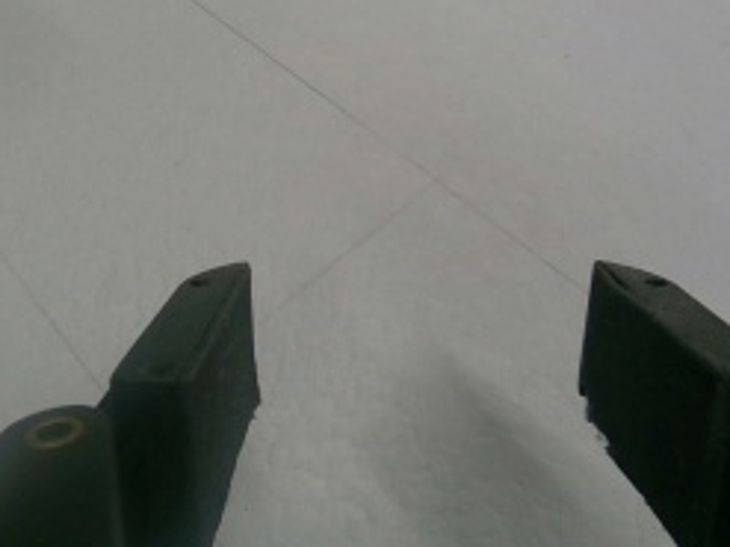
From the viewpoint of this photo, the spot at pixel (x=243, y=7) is 0.201 m away.
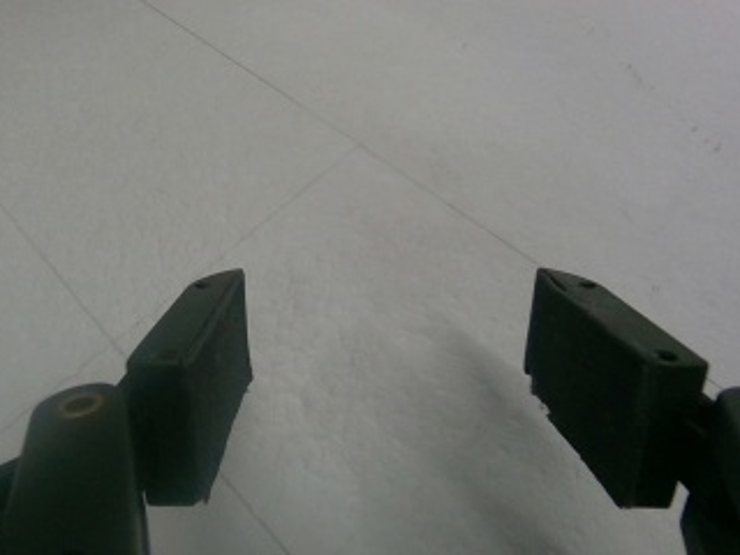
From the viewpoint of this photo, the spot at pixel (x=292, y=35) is 0.186 m away.
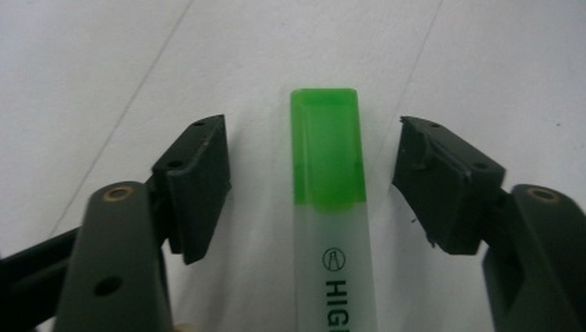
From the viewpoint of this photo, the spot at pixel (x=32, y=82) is 0.109 m away.
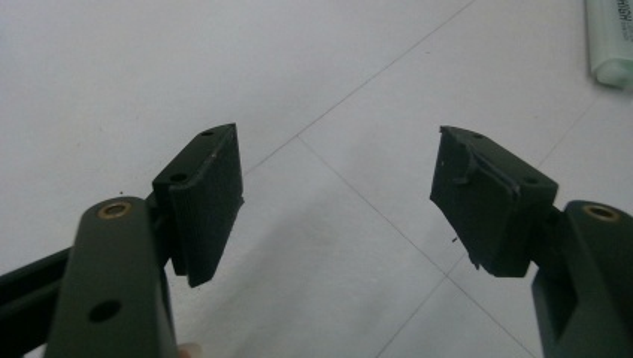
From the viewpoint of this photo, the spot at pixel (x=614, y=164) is 0.152 m away.
